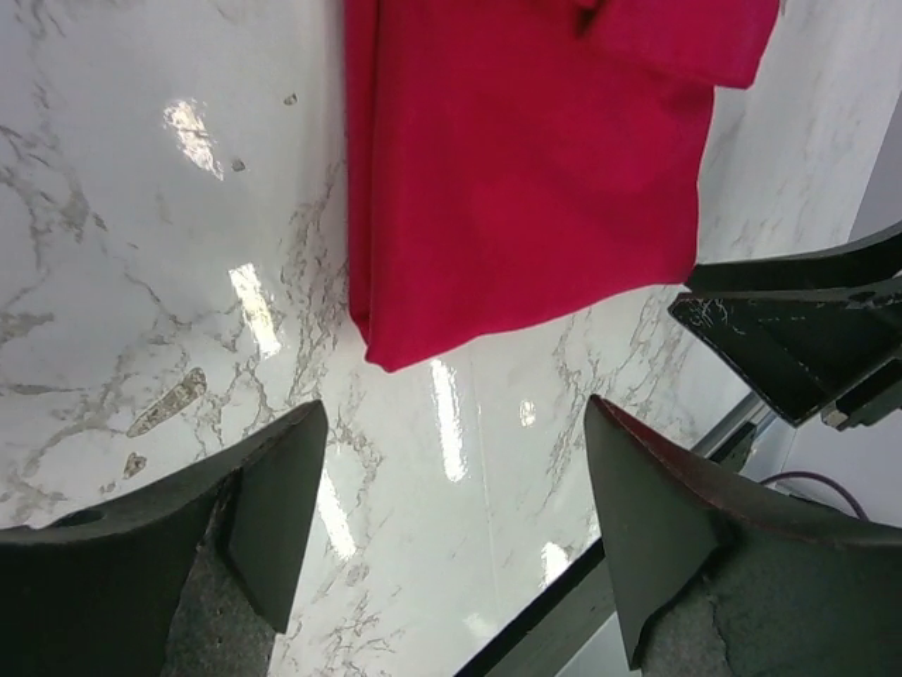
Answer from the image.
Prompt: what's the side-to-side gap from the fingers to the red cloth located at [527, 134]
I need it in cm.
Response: 2.5 centimeters to the right

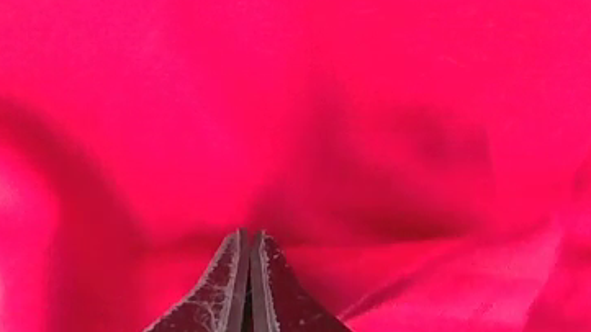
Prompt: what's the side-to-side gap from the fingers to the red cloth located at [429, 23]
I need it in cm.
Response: 4.0 centimeters to the right

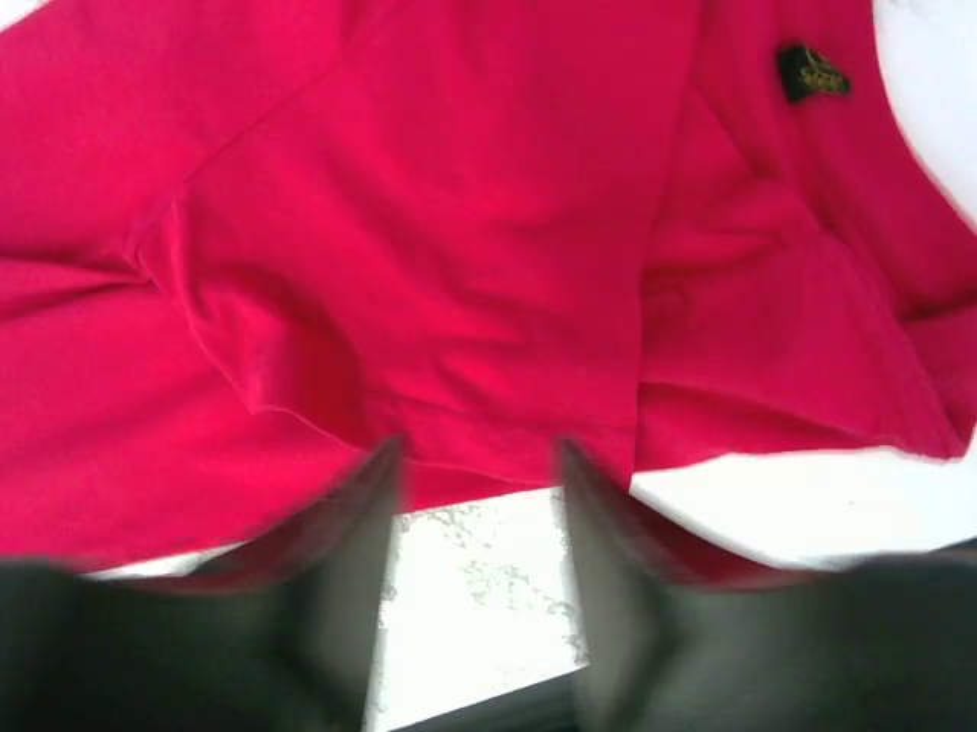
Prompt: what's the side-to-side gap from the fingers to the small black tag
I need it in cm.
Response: 9.0 centimeters to the right

